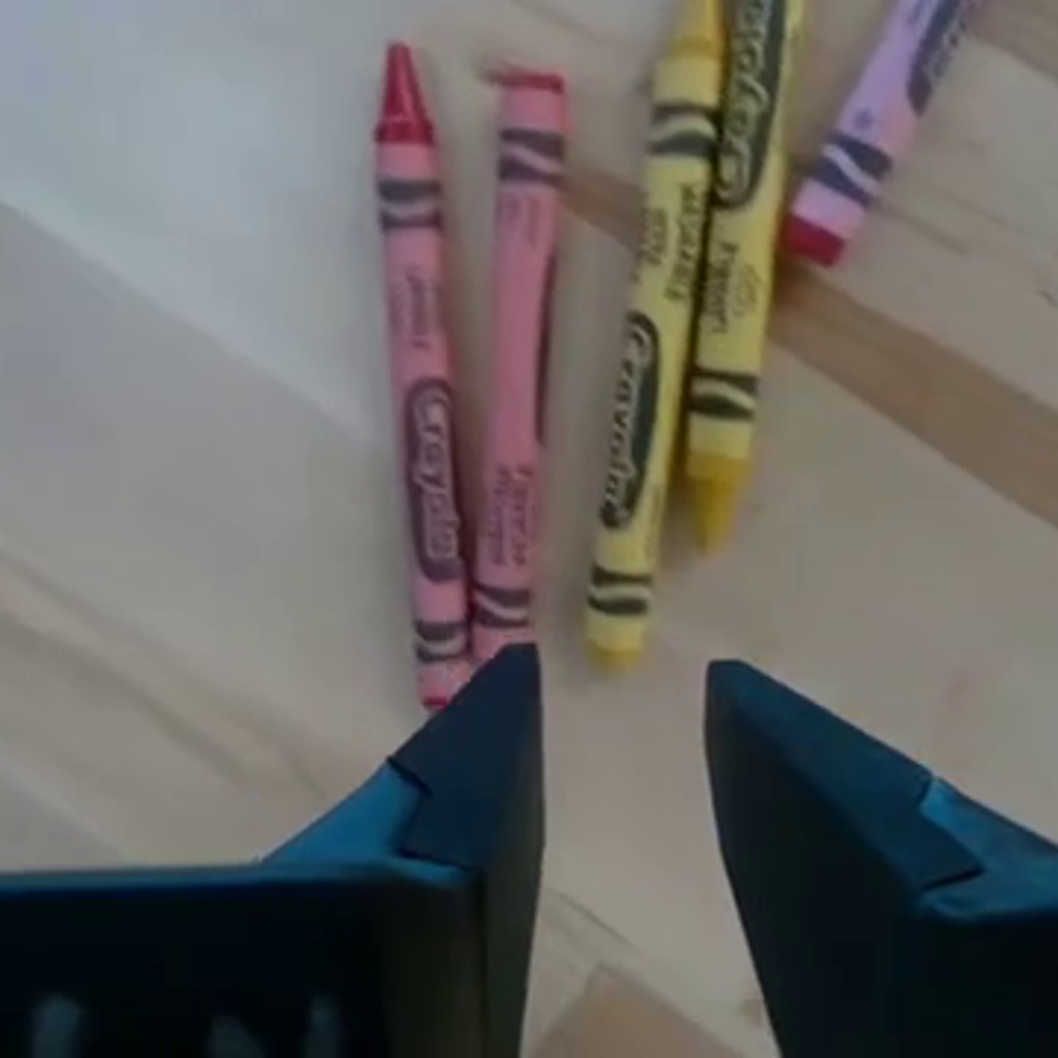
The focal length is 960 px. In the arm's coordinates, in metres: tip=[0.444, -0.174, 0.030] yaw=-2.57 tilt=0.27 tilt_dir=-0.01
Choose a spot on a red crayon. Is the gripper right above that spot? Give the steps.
Red crayon: at (415, 374)
Going straight down, the gripper lands at: (680, 612)
Offset right in the picture ≈ -0.036 m
Offset up in the picture ≈ 0.034 m
Picture right, in the arm's axes = (cos(yaw), sin(yaw)) = (cos(-2.57), sin(-2.57)) = (-0.841, -0.541)
Picture up, in the arm's axes = (-sin(yaw), cos(yaw)) = (0.541, -0.841)
Move = offset right × picture right + offset up × picture up = -0.036 × (-0.841, -0.541) + 0.034 × (0.541, -0.841) = (0.049, -0.009) m
New position = tip + move = (0.444, -0.174) + (0.049, -0.009) = (0.493, -0.183) m
Distance to move = √(0.049² + (-0.009)²) = 0.050 m
Lined up (within 0.02 m)? 0.050 ≥ 0.02, so no
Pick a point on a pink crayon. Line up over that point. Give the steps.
Pink crayon: at (515, 371)
Going straight down, the gripper lands at: (680, 612)
Offset right in the picture ≈ -0.023 m
Offset up in the picture ≈ 0.035 m
Picture right, in the arm's axes = (cos(yaw), sin(yaw)) = (cos(-2.57), sin(-2.57)) = (-0.841, -0.541)
Picture up, in the arm's axes = (-sin(yaw), cos(yaw)) = (0.541, -0.841)
Move = offset right × picture right + offset up × picture up = -0.023 × (-0.841, -0.541) + 0.035 × (0.541, -0.841) = (0.038, -0.017) m
New position = tip + move = (0.444, -0.174) + (0.038, -0.017) = (0.482, -0.191) m
Distance to move = √(0.038² + (-0.017)²) = 0.042 m
Lined up before the move (within 0.02 m)? 0.042 ≥ 0.02, so no
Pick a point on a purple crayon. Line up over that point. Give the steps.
Purple crayon: at (883, 119)
Going straight down, the gripper lands at: (680, 612)
Offset right in the picture ≈ 0.022 m
Offset up in the picture ≈ 0.066 m
Picture right, in the arm's axes = (cos(yaw), sin(yaw)) = (cos(-2.57), sin(-2.57)) = (-0.841, -0.541)
Picture up, in the arm's axes = (-sin(yaw), cos(yaw)) = (0.541, -0.841)
Move = offset right × picture right + offset up × picture up = 0.022 × (-0.841, -0.541) + 0.066 × (0.541, -0.841) = (0.017, -0.067) m
New position = tip + move = (0.444, -0.174) + (0.017, -0.067) = (0.461, -0.241) m
Distance to move = √(0.017² + (-0.067)²) = 0.069 m
Lined up before the move (within 0.02 m)? 0.069 ≥ 0.02, so no
